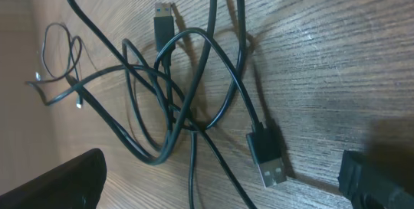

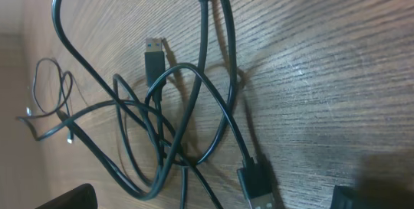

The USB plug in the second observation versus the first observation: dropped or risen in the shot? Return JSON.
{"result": "dropped"}
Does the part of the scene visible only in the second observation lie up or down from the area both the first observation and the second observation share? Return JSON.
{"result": "up"}
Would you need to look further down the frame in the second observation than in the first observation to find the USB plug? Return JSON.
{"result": "yes"}
